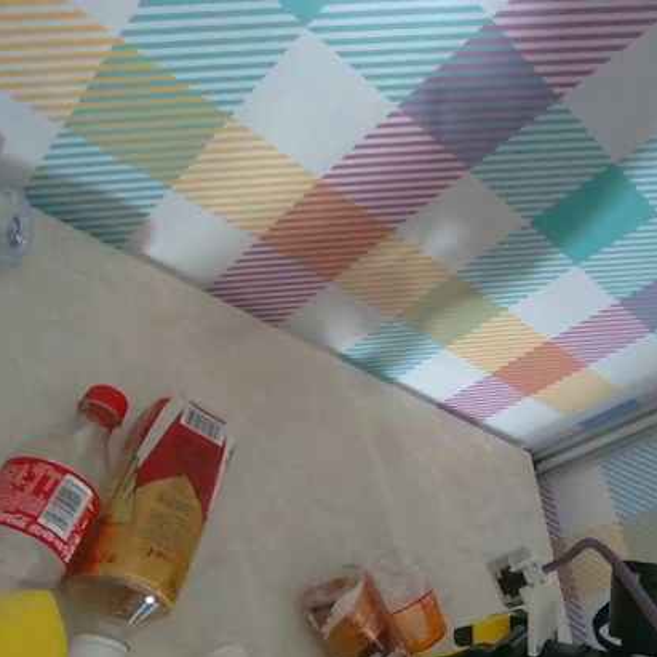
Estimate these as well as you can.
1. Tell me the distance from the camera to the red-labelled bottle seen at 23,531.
333 mm
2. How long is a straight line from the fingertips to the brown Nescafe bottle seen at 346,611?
406 mm
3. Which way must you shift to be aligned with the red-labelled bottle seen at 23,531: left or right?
left
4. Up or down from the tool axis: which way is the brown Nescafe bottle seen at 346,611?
down
